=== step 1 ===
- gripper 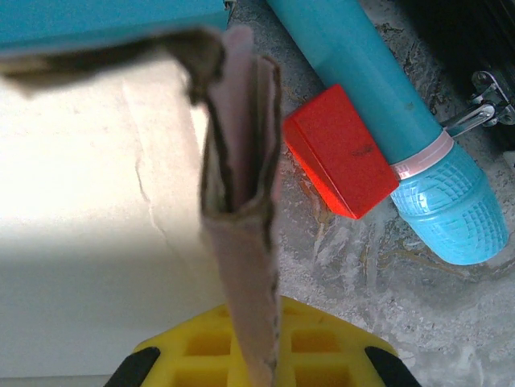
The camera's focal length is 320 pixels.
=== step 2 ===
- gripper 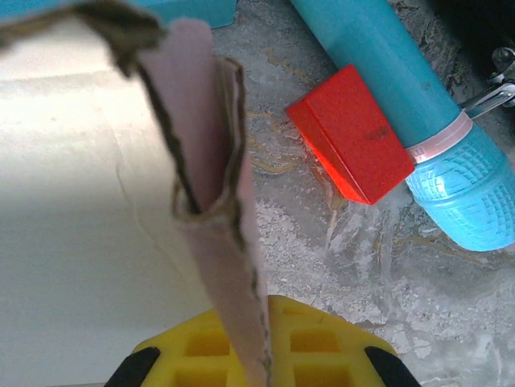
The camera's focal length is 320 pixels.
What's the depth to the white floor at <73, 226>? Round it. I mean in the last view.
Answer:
Approx. 14 cm.
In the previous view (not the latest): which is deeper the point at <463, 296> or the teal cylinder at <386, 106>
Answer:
The point at <463, 296>.
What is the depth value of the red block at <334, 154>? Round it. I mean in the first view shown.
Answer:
Approx. 15 cm.
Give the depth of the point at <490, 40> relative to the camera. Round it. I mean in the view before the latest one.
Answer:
Approx. 15 cm.
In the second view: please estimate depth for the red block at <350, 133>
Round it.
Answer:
Approx. 14 cm.
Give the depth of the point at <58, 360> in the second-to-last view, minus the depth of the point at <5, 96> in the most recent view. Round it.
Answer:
3 cm.
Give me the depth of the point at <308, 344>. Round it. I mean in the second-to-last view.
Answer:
Approx. 7 cm.
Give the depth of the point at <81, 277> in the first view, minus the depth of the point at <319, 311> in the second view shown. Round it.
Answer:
7 cm.
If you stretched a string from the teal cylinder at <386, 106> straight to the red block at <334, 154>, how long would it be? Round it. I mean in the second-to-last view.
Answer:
Approx. 3 cm.
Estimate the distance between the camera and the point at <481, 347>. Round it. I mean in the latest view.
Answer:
Approx. 21 cm.
